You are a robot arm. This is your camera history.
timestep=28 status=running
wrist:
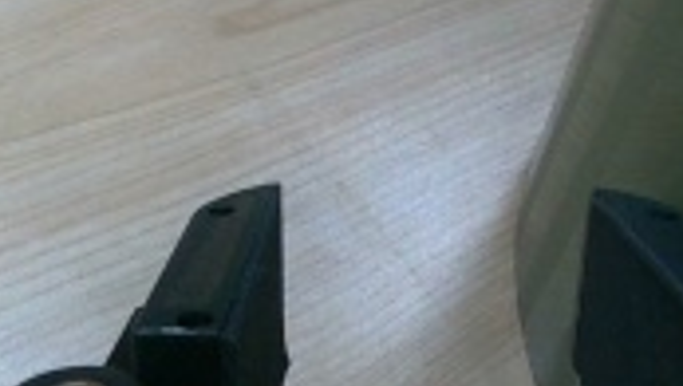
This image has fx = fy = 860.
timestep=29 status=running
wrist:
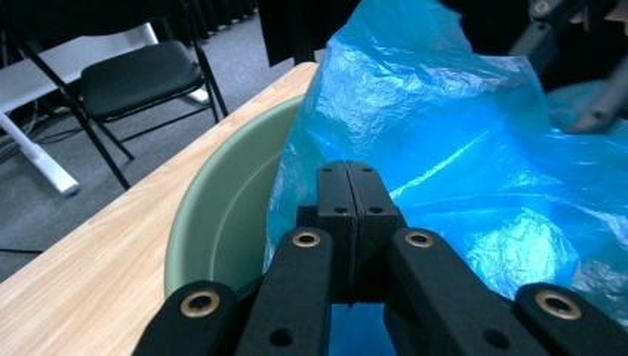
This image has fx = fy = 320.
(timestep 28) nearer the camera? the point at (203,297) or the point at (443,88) the point at (203,297)
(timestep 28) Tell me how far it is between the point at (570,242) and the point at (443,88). 6.6 centimetres
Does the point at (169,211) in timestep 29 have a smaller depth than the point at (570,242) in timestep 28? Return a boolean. false
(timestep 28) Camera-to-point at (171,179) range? 16.6 centimetres
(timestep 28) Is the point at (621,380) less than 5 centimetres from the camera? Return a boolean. false
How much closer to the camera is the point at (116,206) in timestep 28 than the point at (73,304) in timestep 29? 18.2 centimetres
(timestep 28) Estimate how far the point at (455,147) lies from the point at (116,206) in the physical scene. 6.9 centimetres
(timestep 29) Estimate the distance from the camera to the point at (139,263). 37.1 centimetres
